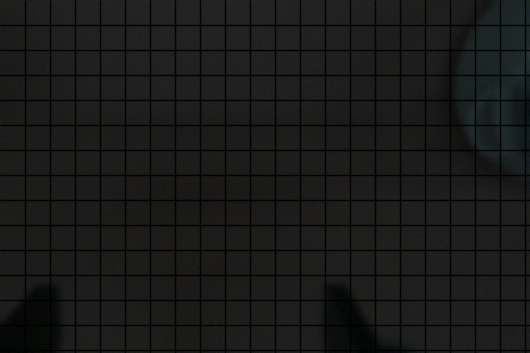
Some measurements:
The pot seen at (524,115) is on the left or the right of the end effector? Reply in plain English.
Right for the pot seen at (524,115).
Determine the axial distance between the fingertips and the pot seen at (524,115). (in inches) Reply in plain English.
11 inches in the pointing direction.
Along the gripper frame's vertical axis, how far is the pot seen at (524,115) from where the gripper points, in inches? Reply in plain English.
Estimate: 2 inches up.
